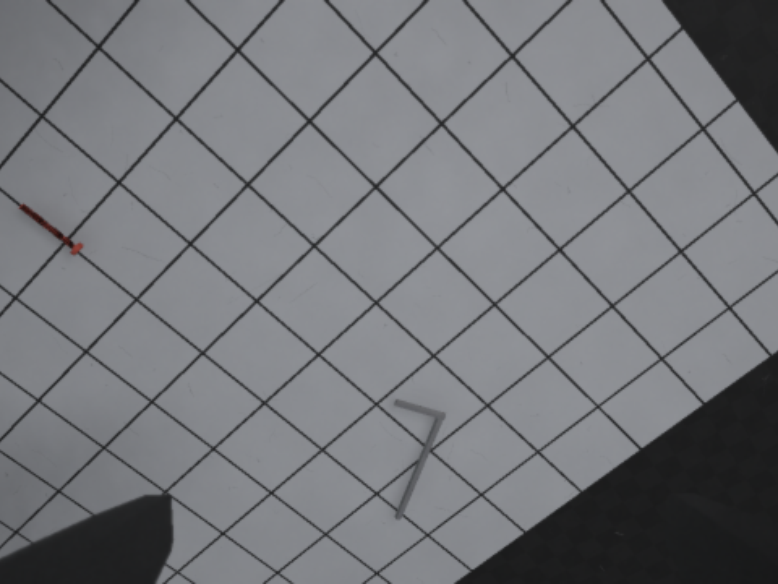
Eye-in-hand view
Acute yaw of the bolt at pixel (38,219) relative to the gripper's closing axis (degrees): 45
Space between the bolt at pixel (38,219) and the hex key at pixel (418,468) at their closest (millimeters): 144
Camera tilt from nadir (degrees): 24
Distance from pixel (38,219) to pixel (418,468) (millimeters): 191
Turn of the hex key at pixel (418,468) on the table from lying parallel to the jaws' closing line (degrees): 71
